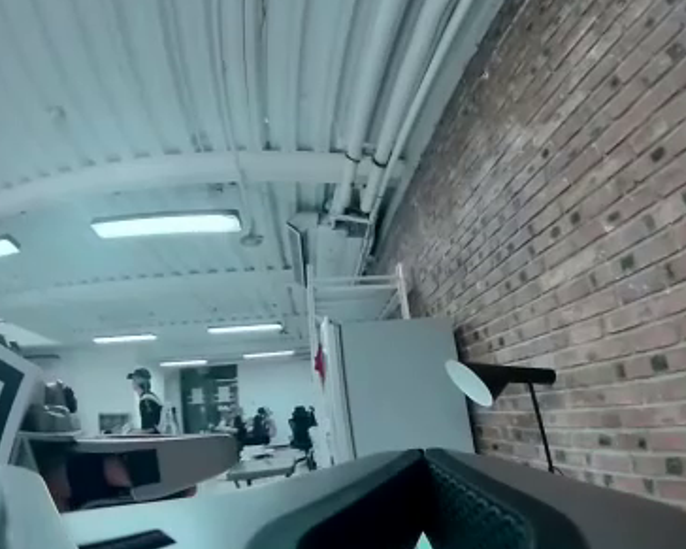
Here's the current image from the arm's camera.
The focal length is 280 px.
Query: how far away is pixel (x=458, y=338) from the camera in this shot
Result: 119.8 cm
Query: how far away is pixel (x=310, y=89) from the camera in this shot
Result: 163.4 cm
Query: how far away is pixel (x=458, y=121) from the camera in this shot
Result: 118.7 cm
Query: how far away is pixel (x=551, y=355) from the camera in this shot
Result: 64.4 cm
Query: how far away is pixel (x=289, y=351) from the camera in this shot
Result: 426.4 cm
